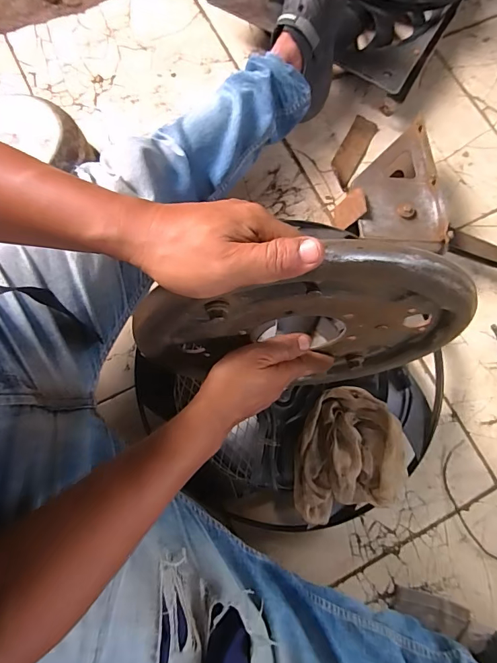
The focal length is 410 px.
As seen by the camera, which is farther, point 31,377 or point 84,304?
point 84,304

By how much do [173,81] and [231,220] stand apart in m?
0.723

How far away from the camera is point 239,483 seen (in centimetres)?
53.7

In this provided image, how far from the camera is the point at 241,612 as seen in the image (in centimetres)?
40.1

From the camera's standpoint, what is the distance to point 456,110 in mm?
804

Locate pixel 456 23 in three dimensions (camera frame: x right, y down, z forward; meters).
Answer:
(0.439, -0.648, 0.849)

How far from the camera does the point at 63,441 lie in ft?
1.343

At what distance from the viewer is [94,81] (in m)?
0.794

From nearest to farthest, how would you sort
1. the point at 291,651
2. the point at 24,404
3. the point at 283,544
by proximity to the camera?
the point at 24,404 → the point at 291,651 → the point at 283,544

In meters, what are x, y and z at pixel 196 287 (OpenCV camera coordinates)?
(-0.032, -0.027, 0.245)

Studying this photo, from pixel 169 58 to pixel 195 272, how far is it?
78.2 cm

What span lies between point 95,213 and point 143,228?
0.031m

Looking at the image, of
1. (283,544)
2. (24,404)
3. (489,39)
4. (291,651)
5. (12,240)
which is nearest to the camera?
(12,240)

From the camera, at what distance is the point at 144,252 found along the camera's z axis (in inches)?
9.77

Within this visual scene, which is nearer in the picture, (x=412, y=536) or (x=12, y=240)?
(x=12, y=240)

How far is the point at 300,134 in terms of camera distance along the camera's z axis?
792 mm

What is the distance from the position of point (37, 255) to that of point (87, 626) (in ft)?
1.209

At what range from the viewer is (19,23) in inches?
31.84

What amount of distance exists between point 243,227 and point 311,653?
1.593 feet

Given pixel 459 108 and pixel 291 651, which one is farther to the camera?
pixel 459 108

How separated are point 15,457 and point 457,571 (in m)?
0.617

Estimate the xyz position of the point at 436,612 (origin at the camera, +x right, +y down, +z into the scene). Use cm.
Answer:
(26.9, 40.1, 58.4)

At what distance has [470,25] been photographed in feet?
2.787
